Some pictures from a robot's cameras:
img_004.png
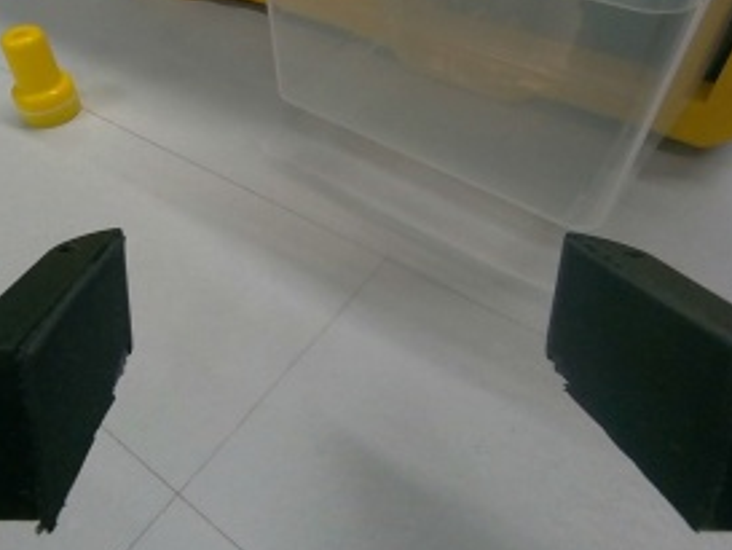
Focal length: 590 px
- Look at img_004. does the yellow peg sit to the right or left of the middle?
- left
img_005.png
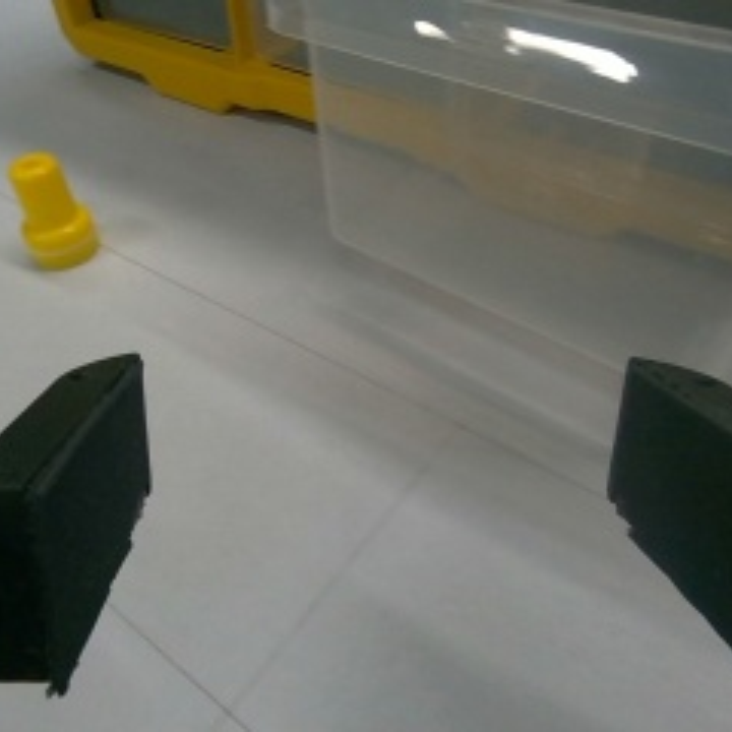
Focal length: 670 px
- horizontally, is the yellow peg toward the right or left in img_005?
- left
